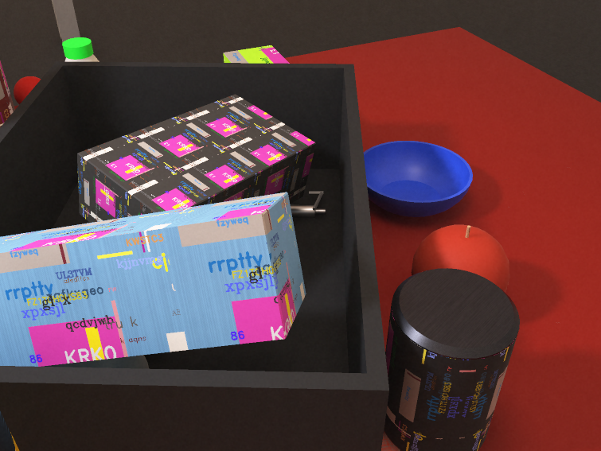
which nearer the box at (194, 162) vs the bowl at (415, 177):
the box
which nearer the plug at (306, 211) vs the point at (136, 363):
the point at (136, 363)
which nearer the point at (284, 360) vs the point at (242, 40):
the point at (284, 360)
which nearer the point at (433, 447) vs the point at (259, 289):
the point at (259, 289)
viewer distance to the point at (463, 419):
0.374 m
